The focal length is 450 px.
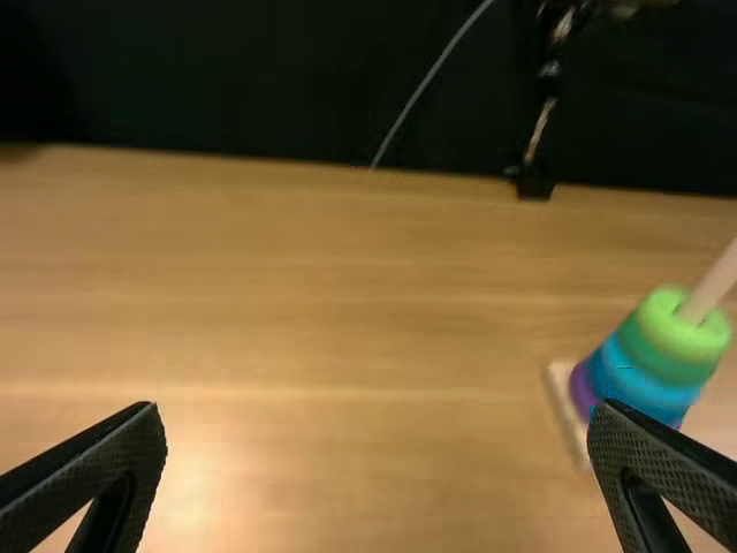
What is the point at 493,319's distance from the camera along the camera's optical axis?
423 mm

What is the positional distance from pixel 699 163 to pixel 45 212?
3.110ft

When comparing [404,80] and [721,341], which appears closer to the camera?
[721,341]

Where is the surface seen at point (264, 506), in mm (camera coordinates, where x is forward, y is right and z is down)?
(275, -66, 143)

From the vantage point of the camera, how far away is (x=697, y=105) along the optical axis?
0.693 meters

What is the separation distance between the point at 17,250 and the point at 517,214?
0.540 m

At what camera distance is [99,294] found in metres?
0.388

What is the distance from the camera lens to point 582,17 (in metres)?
0.556

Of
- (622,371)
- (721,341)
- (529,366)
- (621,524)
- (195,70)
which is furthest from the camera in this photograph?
(195,70)

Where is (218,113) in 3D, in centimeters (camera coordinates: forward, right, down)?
(56.7, -19.5, -20.3)

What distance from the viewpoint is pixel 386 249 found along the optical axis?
484 mm

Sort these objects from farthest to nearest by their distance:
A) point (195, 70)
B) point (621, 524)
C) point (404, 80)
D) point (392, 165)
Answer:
point (392, 165) → point (404, 80) → point (195, 70) → point (621, 524)

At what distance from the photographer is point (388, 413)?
0.335 metres

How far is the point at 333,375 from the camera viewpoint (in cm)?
35.5

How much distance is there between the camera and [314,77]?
1.857 feet

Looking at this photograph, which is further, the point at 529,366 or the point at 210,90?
the point at 210,90

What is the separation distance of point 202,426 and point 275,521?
0.084 m

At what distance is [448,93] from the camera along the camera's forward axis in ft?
2.065

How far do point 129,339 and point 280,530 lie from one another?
7.66 inches

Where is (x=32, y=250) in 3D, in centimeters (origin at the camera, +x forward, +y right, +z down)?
(41.9, -31.9, -2.2)

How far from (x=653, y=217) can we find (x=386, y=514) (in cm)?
54.6

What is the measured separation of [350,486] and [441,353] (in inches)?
5.46
